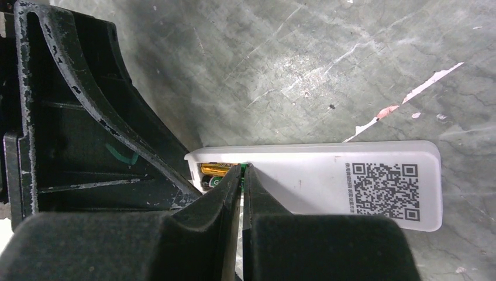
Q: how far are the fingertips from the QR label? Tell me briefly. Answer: Looks like 2.9 inches.
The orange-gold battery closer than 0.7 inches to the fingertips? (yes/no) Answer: no
